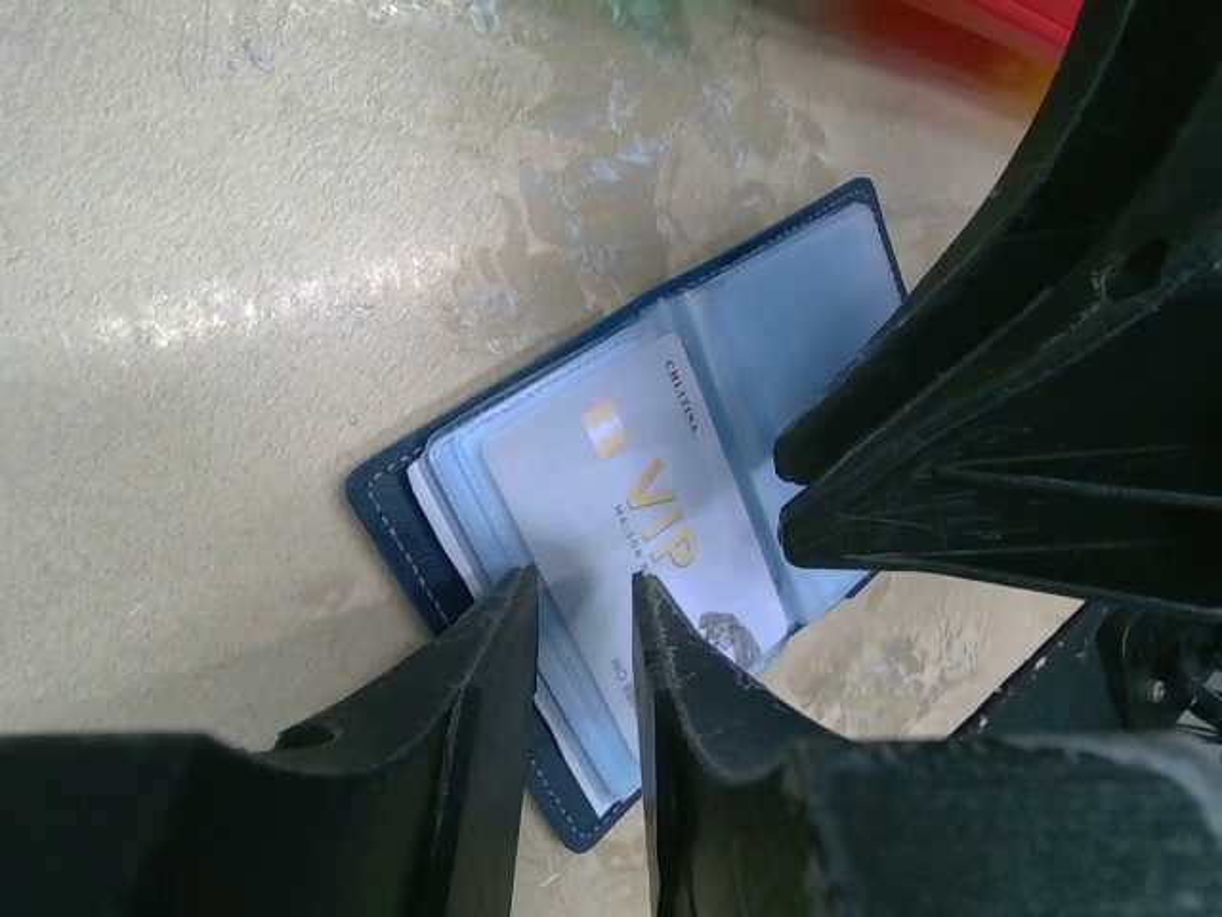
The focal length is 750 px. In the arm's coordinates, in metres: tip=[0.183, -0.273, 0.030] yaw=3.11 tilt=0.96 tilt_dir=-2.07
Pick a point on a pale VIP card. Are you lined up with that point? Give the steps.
Pale VIP card: at (613, 478)
Spot straight below the gripper: (555, 579)
Error right in the picture ~ 0.013 m
Error up in the picture ~ 0.020 m
Picture right, in the arm's axes = (cos(yaw), sin(yaw)) = (cos(3.11), sin(3.11)) = (-1.000, 0.032)
Picture up, in the arm's axes = (-sin(yaw), cos(yaw)) = (-0.032, -1.000)
Move = error right * picture right + error up * picture up = 0.013 * (-1.000, 0.032) + 0.020 * (-0.032, -1.000) = (-0.014, -0.020) m
Goal = tip + move = (0.183, -0.273) + (-0.014, -0.020) = (0.169, -0.293) m
Distance to move = sqrt((-0.014)**2 + (-0.020)**2) = 0.024 m
Lined up (within 0.02 m)? 0.024 >= 0.02, so no
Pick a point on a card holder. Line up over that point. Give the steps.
Card holder: at (774, 316)
Spot straight below the gripper: (555, 579)
Error right in the picture ~ 0.059 m
Error up in the picture ~ 0.061 m
Picture right, in the arm's axes = (cos(yaw), sin(yaw)) = (cos(3.11), sin(3.11)) = (-1.000, 0.032)
Picture up, in the arm's axes = (-sin(yaw), cos(yaw)) = (-0.032, -1.000)
Move = error right * picture right + error up * picture up = 0.059 * (-1.000, 0.032) + 0.061 * (-0.032, -1.000) = (-0.061, -0.059) m
Goal = tip + move = (0.183, -0.273) + (-0.061, -0.059) = (0.122, -0.332) m
Distance to move = sqrt((-0.061)**2 + (-0.059)**2) = 0.085 m
Already lined up (within 0.02 m)? 0.085 >= 0.02, so no
